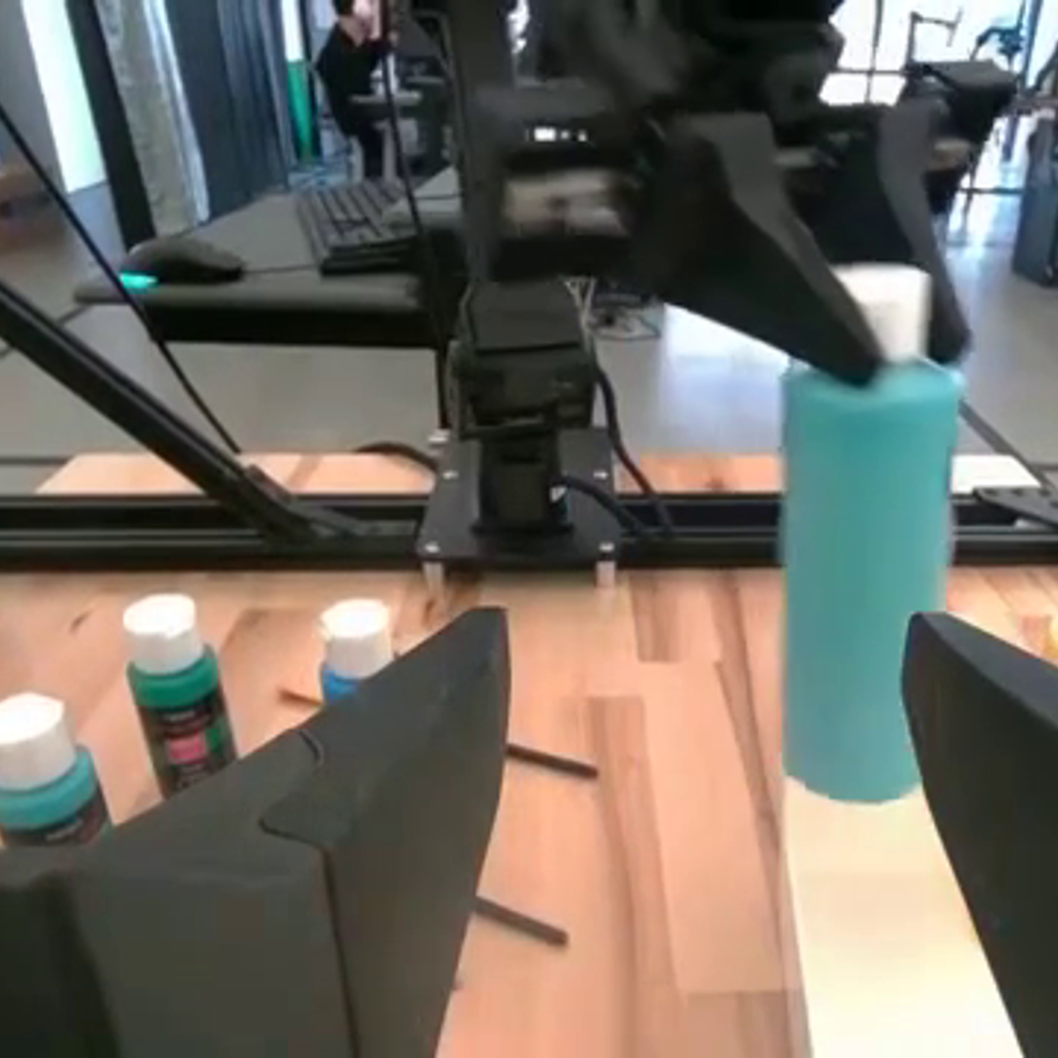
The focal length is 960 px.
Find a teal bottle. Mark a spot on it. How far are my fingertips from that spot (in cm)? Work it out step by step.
Where the fingertips would meet: at (725, 696), depth ≈ 10.9 cm
Teal bottle: at (853, 592), depth ≈ 26.3 cm
Ahead = object depth − fingertip depth = 26.3 − 10.9 = 15.4 cm
Right of the fingertips ≈ 5.1 cm
Down from the fingertips ≈ -0.2 cm
Distance = √(ahead² + right² + down²) = √(15.4² + 5.1² + (-0.2)²) = 16.2 cm
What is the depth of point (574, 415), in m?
0.583
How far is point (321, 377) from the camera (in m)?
3.088
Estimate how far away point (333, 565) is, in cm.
60.1
